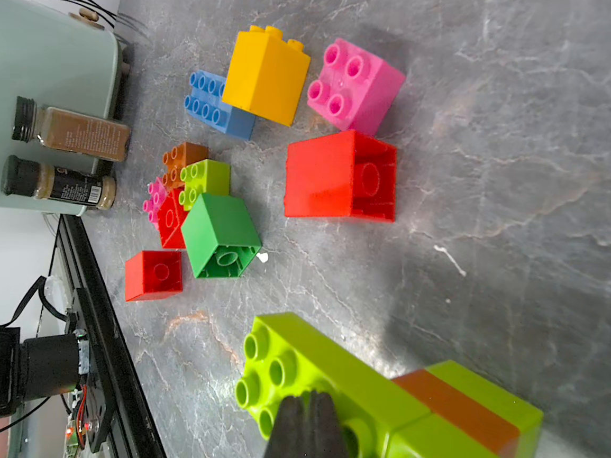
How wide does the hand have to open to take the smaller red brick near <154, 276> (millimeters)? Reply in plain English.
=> The real width of the smaller red brick near <154, 276> is roughly 46 millimetres.
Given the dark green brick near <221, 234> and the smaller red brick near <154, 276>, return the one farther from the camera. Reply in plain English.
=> Ranking the dark green brick near <221, 234> and the smaller red brick near <154, 276> by depth, the farther comes out as the smaller red brick.
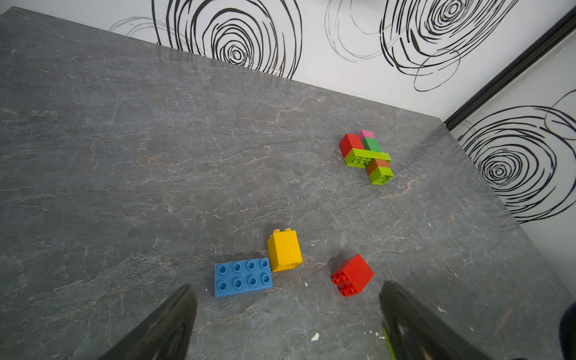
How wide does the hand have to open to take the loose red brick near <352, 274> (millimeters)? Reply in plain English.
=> The real width of the loose red brick near <352, 274> is roughly 49 millimetres.
